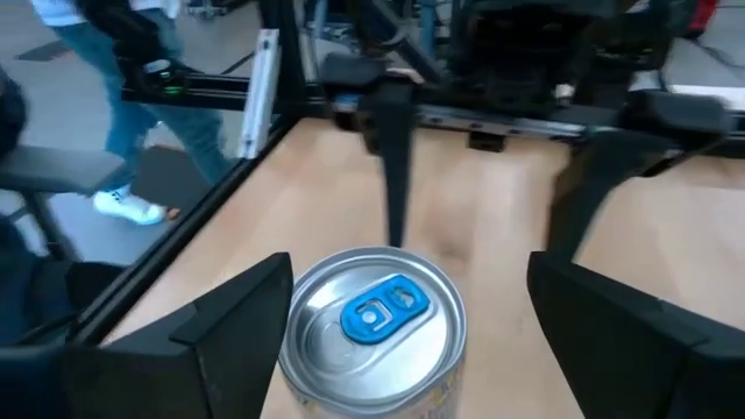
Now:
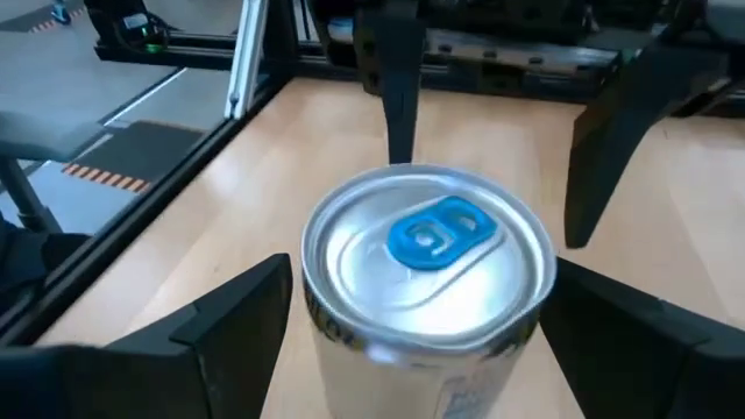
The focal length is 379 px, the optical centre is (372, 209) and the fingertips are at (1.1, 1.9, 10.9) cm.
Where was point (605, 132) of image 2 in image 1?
[575, 194]
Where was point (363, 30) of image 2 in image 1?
[363, 111]
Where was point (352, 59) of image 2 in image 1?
[354, 124]
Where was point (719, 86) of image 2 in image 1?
[674, 154]
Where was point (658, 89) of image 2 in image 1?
[613, 163]
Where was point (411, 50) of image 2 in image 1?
[403, 130]
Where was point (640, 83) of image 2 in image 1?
[599, 158]
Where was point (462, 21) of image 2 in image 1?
[451, 100]
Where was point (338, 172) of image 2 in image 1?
[344, 211]
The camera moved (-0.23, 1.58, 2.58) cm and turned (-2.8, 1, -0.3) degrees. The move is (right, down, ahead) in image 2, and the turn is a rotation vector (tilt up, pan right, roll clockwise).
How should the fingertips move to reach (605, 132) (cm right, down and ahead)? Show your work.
Match in image 1: (575, 194)
Lens distortion: small
With the camera's turn undone = (575, 194) rotated by (2.8, -1, 0.3) degrees = (567, 177)
Parallax in y = 177 − 132 = 45 px
Pixels from centre = 177 − 209 = -32 px
Depth = (focal length × move down − pixels from centre × move ahead) / parallax = (379 × 1.58 − (-32) × 2.58) / 45 = (598.82 − (-82.56)) / 45 = 681.38 / 45 = 15.1 cm
Right of the camera ≈ 9.4 cm
Down from the camera ≈ -3.1 cm
From the fingertips = (right, down, depth) − fingertips = (9.4, -3.1, 15.1) − (1.1, 1.9, 10.9) = (8.3, -5.0, 4.2) cm
Between the fingers? no
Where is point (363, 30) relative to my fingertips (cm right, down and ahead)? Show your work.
Match in image 1: (363, 111)
Lens distortion: small
With the camera's turn undone = (363, 111) rotated by (2.8, -1, 0.3) degrees = (357, 91)
Parallax in y = 91 − 30 = 61 px
Pixels from centre = 91 − 209 = -118 px
Depth = (focal length × move down − pixels from centre × move ahead) / parallax = (379 × 1.58 − (-118) × 2.58) / 61 = (598.82 − (-304.44)) / 61 = 903.26 / 61 = 14.8 cm
Right of the camera = (x − centre x) × depth / focal length = (363 − 372) × 14.8 / 379 = -0.4 cm
Down from the camera = (y − centre y) × depth / focal length = (30 − 209) × 14.8 / 379 = -7.0 cm
From the fingertips = (right, down, depth) − fingertips = (-0.4, -7.0, 14.8) − (1.1, 1.9, 10.9) = (-1.5, -8.9, 3.9) cm
Between the fingers? no
